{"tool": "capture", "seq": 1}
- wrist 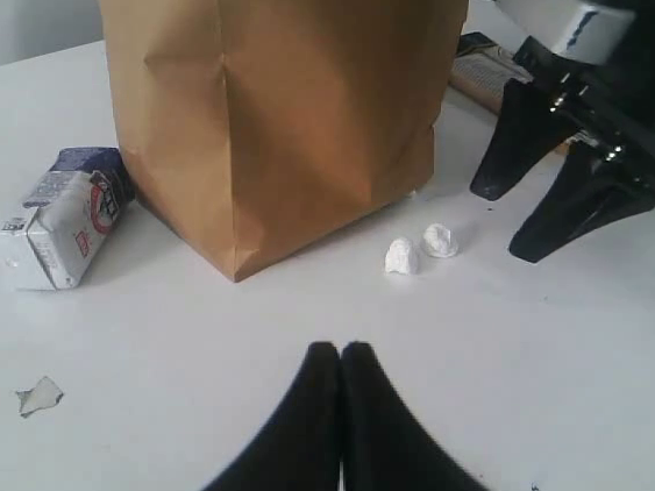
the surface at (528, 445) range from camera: 27.9 cm
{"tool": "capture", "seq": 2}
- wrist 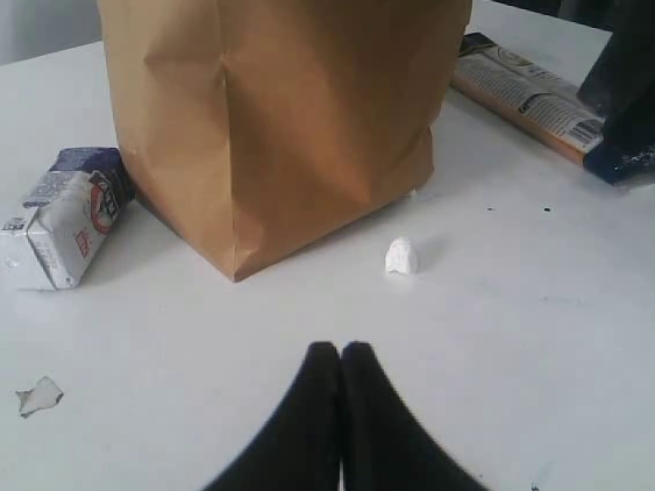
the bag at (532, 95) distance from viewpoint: 52.2 cm
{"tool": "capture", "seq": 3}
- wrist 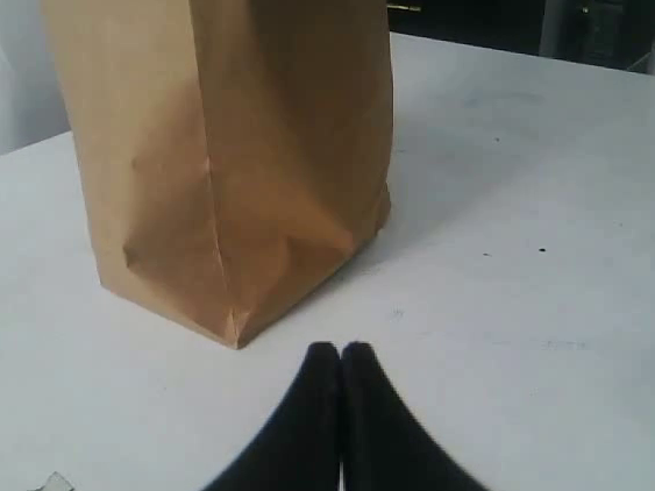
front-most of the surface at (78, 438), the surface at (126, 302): The surface at (78, 438)
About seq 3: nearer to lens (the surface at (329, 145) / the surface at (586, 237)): The surface at (329, 145)
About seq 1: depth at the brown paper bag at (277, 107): 31.2 cm
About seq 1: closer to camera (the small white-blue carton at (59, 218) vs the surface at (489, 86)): The small white-blue carton at (59, 218)
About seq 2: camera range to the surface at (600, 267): 38.1 cm
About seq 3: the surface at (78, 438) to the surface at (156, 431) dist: 4.4 cm
